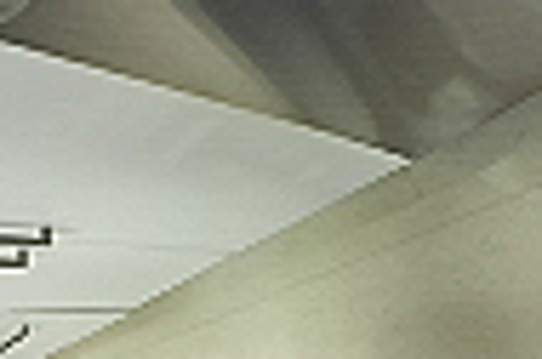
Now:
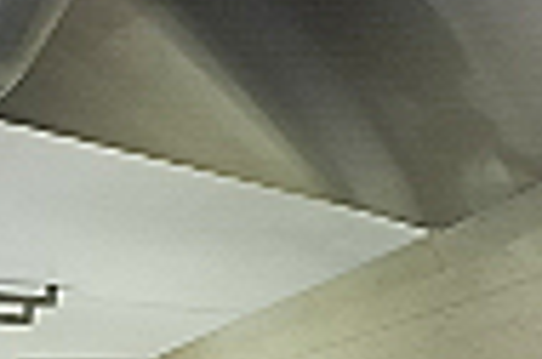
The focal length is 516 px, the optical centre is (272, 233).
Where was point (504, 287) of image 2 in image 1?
[479, 210]
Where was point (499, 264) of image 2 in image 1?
[473, 189]
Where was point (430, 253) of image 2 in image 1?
[408, 182]
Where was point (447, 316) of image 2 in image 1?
[426, 241]
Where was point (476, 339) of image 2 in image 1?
[453, 260]
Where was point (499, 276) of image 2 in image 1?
[473, 200]
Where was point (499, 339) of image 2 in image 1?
[474, 258]
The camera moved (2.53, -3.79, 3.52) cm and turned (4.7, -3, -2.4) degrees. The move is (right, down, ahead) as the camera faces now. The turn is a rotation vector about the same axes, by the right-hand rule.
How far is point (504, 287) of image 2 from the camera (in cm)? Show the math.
In image 1: (479, 210)
Lens distortion: small
With the camera's turn undone = (479, 210) rotated by (-4.7, 3, 2.4) degrees = (511, 262)
Shift in y = 262 - 287 = -25 px
Pixels from centre = 262 - 233 = 29 px
Depth = (focal length · move down - pixels from centre · move ahead) / shift = (516 · (-3.79) - 29 · 3.52) / (-25) = (-1955.64 - 102.08) / (-25) = -2057.72 / (-25) = 82.3 cm
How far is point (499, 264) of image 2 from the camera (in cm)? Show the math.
In image 1: (473, 189)
Lens distortion: small
With the camera's turn undone = (473, 189) rotated by (-4.7, 3, 2.4) degrees = (505, 240)
Shift in y = 240 - 264 = -24 px
Pixels from centre = 240 - 233 = 7 px
Depth = (focal length · move down - pixels from centre · move ahead) / shift = (516 · (-3.79) - 7 · 3.52) / (-24) = (-1955.64 - 24.64) / (-24) = -1980.28 / (-24) = 82.5 cm
